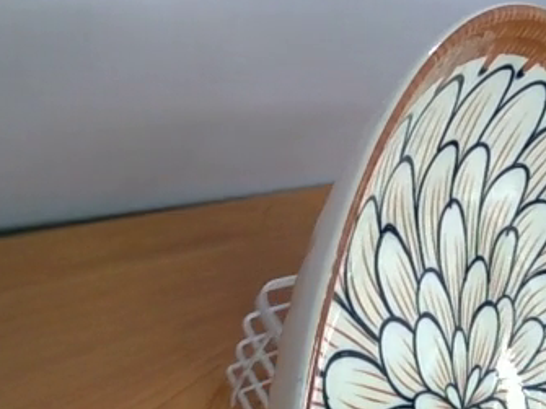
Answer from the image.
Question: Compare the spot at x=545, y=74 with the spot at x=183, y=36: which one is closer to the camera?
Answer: Looks like the spot at x=545, y=74.

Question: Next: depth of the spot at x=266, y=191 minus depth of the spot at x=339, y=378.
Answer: Roughly 58.3 centimeters farther from the camera.

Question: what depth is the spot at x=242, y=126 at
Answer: 59.9 centimeters from the camera.

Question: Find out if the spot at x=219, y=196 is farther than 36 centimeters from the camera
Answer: yes

